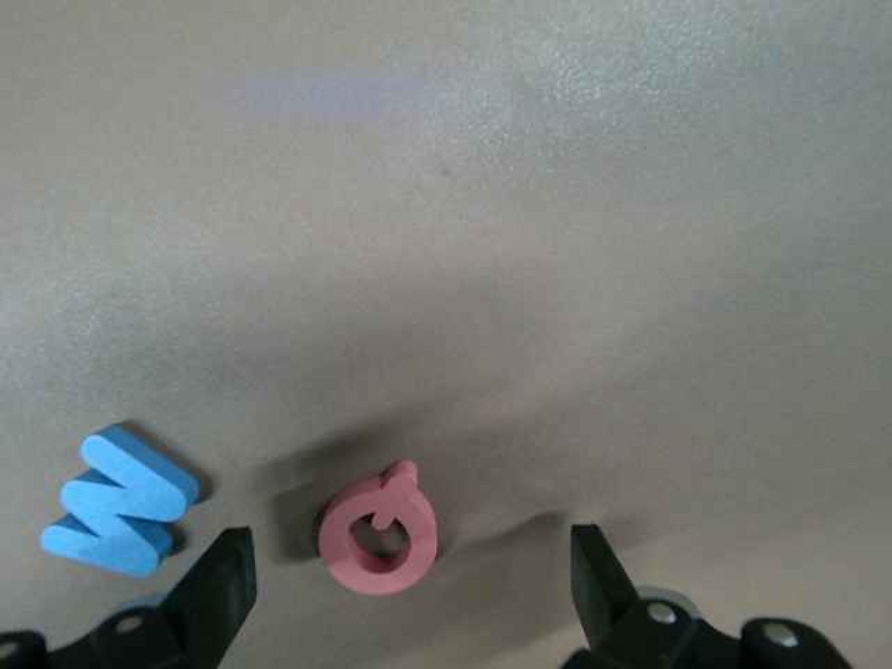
**Question:** Alignment to the small blue foam letter at column 134, row 491, two components please: lateral and vertical. Answer in a sentence.
**Answer:** Getting the TCP in line with the small blue foam letter at column 134, row 491 takes 3.0 in left and 0.8 in up.

